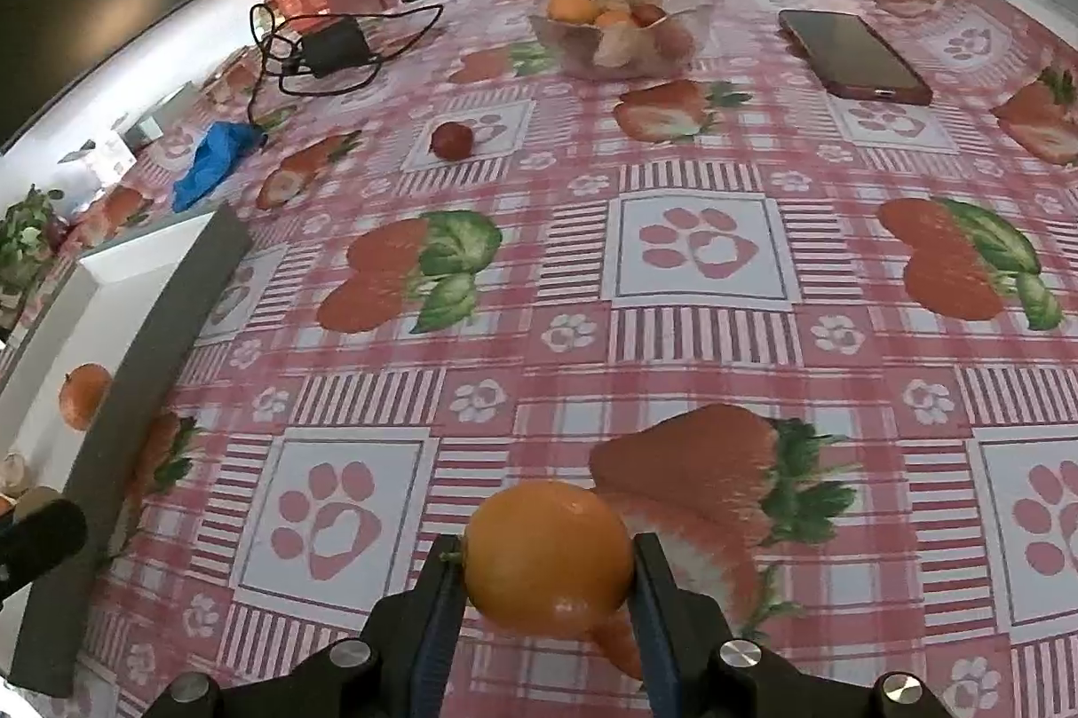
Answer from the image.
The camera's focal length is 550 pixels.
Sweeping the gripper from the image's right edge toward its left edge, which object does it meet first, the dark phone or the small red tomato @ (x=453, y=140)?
the dark phone
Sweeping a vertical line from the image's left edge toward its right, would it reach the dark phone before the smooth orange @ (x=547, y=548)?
no
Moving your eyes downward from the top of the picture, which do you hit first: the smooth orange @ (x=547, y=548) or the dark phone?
the dark phone
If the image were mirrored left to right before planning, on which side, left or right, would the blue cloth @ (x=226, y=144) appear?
right
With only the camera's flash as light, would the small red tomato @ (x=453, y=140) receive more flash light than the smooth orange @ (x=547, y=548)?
no
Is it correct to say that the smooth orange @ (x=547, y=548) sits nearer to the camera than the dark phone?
yes
